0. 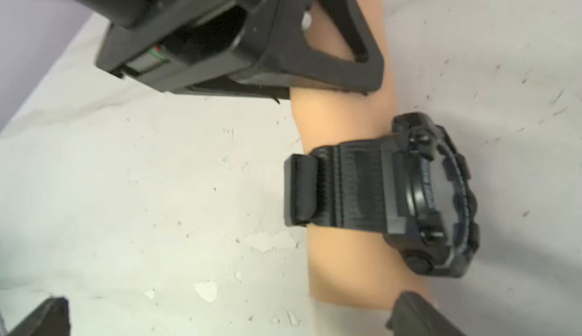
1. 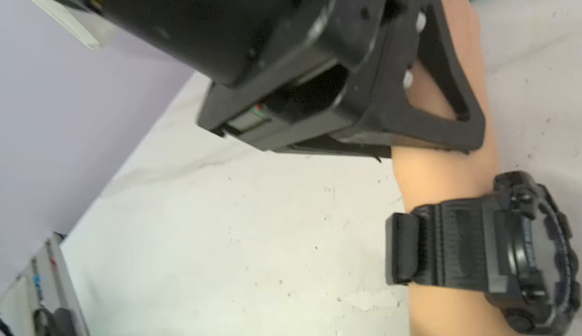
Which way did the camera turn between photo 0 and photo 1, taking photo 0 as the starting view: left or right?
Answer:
left
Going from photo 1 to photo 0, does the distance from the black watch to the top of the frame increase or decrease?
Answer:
decrease
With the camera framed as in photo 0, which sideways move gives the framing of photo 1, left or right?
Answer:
left
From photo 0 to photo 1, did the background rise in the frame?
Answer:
no
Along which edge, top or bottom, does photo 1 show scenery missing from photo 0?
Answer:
top
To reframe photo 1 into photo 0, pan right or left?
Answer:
right
